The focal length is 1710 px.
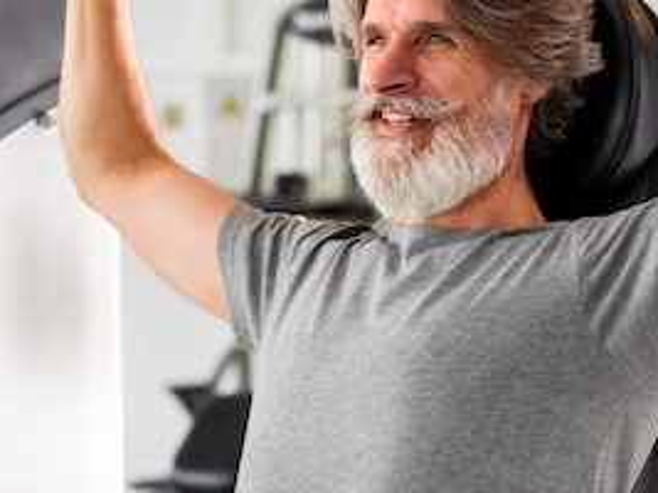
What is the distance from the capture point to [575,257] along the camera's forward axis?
1513mm

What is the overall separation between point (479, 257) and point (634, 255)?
0.57 ft

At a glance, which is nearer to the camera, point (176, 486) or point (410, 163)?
point (410, 163)

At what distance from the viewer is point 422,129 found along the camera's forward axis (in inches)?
66.5

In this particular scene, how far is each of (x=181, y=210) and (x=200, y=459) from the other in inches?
64.9

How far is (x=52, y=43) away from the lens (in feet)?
6.88

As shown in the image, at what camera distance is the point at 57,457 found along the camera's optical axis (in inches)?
87.4

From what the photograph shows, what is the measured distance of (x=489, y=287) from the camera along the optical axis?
154 cm

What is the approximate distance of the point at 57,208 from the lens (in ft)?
7.23

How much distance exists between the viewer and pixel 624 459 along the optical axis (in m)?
1.53

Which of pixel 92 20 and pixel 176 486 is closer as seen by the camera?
pixel 92 20

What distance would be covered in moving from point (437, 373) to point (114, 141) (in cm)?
52

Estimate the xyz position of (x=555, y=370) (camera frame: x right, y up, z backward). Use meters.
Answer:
(0.20, -0.11, -1.48)

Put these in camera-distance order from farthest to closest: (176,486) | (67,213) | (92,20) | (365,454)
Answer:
1. (176,486)
2. (67,213)
3. (92,20)
4. (365,454)

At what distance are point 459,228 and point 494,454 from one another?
29 cm

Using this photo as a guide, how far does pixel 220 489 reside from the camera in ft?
11.0

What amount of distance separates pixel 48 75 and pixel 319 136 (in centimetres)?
331

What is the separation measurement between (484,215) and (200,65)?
4184 mm

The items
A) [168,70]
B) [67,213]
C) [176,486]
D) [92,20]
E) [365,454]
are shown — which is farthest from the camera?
[168,70]

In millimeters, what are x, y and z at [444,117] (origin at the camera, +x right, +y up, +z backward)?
(114, 128, -1685)

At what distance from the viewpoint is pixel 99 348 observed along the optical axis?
7.50 ft

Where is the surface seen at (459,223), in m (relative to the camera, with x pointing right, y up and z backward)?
(0.13, 0.02, -1.70)

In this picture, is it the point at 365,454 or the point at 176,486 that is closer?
the point at 365,454
